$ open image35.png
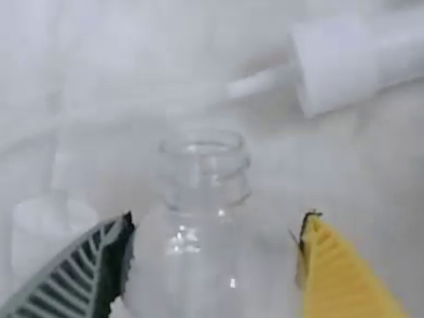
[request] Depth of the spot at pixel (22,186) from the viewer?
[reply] 151 mm
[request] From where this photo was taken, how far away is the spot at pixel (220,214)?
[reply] 143 mm
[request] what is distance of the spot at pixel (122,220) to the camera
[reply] 134 mm
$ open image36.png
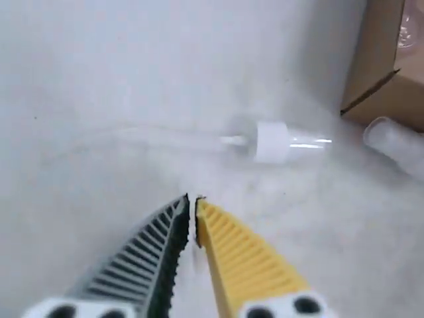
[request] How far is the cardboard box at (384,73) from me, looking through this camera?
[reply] 136 mm
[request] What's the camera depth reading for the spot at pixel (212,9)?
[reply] 192 mm
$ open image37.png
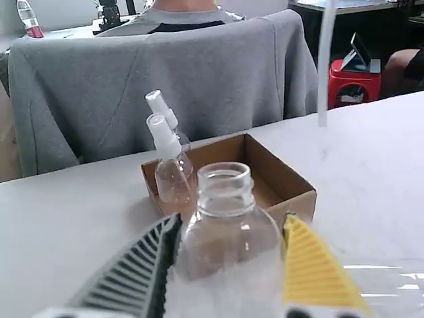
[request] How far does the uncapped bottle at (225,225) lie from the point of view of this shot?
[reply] 111 mm
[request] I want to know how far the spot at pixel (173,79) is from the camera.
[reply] 530 mm
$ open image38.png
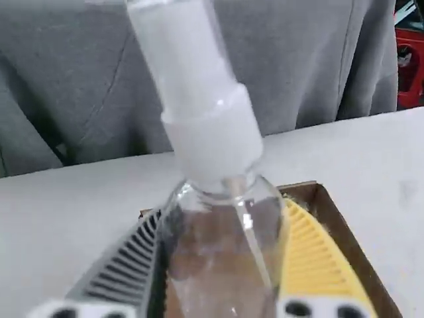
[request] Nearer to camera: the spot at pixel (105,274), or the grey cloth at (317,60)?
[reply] the spot at pixel (105,274)
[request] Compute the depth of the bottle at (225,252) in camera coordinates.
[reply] 96 mm
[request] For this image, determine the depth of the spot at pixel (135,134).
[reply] 442 mm
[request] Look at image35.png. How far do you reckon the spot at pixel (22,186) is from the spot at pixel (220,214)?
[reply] 64 mm
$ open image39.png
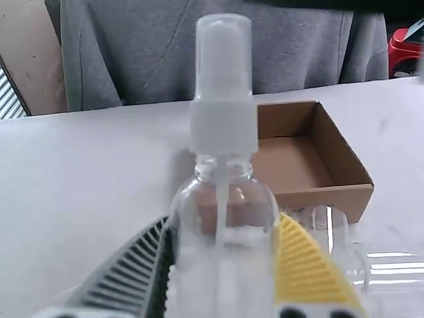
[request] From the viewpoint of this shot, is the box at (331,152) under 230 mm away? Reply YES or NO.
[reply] NO
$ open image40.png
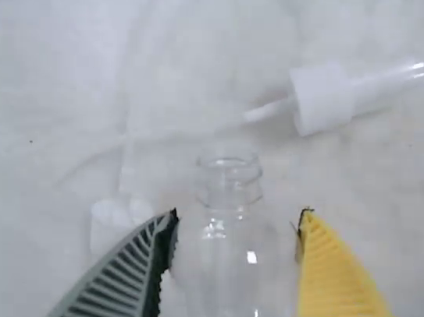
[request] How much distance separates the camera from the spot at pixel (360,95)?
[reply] 132 mm
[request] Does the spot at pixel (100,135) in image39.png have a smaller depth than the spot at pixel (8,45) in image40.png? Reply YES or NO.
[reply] NO
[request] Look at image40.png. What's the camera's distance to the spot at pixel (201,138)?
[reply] 145 mm
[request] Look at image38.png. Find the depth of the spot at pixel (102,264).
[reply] 91 mm
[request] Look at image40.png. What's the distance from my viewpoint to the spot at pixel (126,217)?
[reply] 154 mm
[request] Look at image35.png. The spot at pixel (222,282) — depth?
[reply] 148 mm
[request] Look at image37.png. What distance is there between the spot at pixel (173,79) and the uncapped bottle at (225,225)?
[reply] 457 mm
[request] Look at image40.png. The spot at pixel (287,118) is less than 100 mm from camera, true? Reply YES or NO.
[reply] NO
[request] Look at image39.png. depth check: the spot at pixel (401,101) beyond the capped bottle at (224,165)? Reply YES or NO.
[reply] YES
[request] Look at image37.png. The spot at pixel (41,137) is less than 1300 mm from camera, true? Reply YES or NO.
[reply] YES
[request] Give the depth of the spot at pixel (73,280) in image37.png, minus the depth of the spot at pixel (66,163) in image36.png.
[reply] 179 mm
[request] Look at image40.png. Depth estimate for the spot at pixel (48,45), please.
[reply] 149 mm
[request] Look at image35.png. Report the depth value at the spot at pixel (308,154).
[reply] 142 mm
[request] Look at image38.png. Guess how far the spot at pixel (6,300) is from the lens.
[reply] 284 mm
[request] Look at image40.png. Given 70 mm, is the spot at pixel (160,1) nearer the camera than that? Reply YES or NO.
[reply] NO
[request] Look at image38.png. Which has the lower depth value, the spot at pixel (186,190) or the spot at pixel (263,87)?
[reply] the spot at pixel (186,190)
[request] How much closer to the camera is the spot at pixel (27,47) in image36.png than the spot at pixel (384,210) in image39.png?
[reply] 163 mm
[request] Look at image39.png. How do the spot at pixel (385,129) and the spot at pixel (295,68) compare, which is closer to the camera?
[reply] the spot at pixel (385,129)
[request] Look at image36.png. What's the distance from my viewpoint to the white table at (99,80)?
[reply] 181 mm
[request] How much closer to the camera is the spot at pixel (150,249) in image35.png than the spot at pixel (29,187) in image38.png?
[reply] 265 mm
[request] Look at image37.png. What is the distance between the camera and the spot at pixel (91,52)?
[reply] 488 mm
